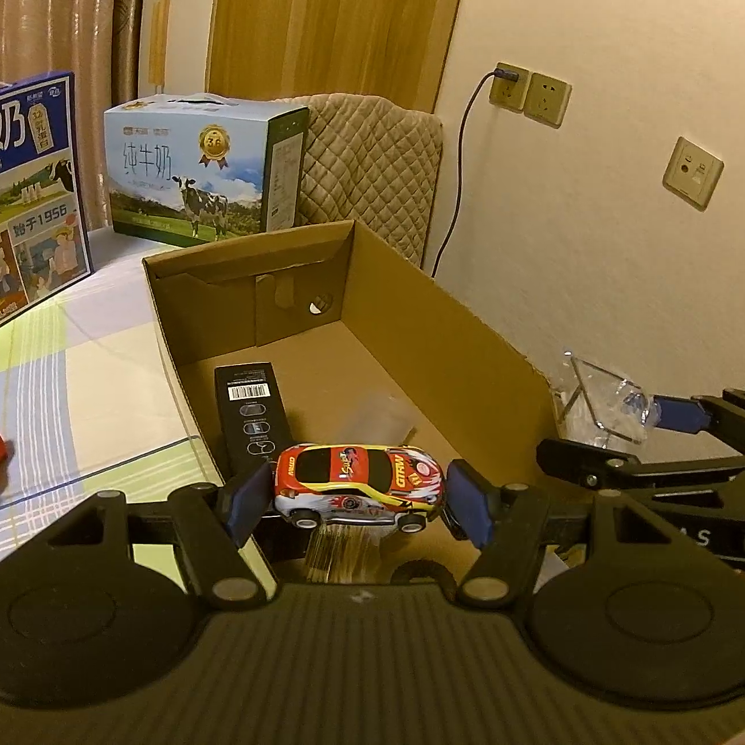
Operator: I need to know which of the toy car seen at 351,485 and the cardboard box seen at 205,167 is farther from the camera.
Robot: the cardboard box
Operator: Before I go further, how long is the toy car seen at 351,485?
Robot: about 5.6 centimetres
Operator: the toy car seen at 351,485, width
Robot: about 2.8 centimetres
